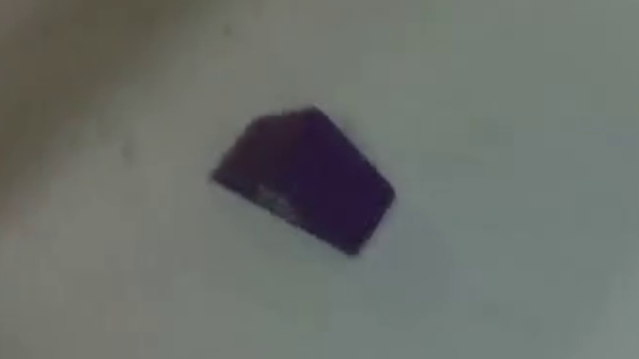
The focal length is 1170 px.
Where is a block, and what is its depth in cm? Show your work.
Position in the image: (307, 182)
Opposite edges: (243, 132), (384, 212)
Span in pixels = √((384 - 243)² + (212 - 132)²) = 162 px
Real span ≈ 5.6 cm
Distance = focal length × real span / span in pixels = 1170 × 5.6 / 162 = 40.4 cm
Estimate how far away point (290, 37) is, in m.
0.425
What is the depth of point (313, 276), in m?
0.387
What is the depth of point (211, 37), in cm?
42.2
